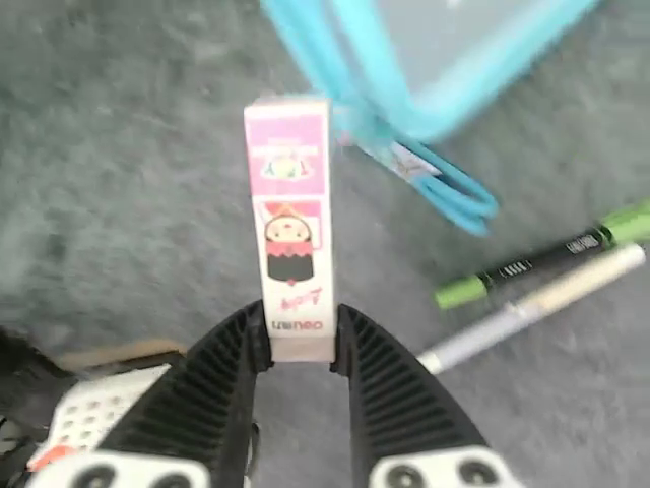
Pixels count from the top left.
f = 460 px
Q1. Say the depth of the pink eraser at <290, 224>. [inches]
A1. Roughly 4.3 inches

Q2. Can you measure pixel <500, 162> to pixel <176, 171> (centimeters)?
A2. Roughly 16.4 centimeters

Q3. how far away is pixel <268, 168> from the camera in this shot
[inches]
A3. Roughly 4.1 inches

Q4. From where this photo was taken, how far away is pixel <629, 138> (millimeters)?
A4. Roughly 245 millimeters

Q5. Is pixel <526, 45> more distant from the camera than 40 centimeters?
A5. No

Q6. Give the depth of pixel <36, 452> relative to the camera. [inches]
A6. Roughly 9.6 inches

